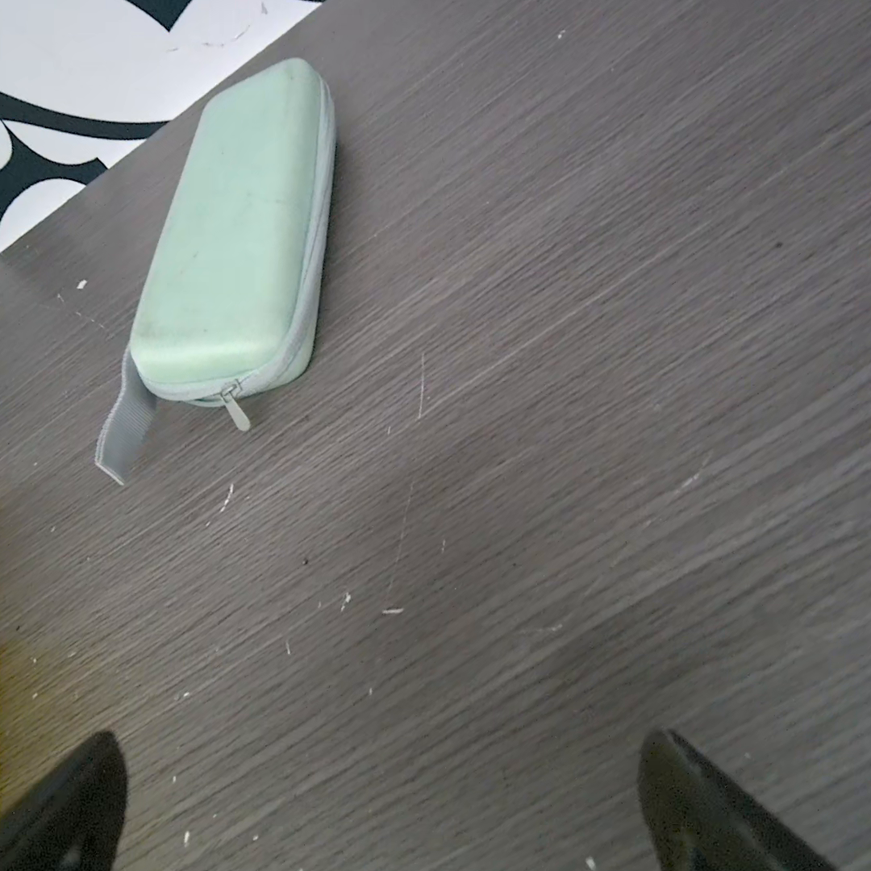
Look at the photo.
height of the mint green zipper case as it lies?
4.5 cm.
